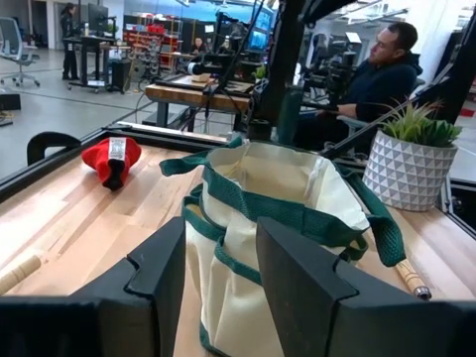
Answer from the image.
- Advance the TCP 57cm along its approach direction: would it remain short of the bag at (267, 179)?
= no
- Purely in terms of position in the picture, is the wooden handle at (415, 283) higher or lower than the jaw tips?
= lower
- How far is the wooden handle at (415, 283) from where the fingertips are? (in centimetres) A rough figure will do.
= 38
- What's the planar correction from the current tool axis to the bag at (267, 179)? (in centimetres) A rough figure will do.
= right: 7, down: 7
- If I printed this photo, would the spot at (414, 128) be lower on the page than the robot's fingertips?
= no
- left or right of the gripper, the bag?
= right
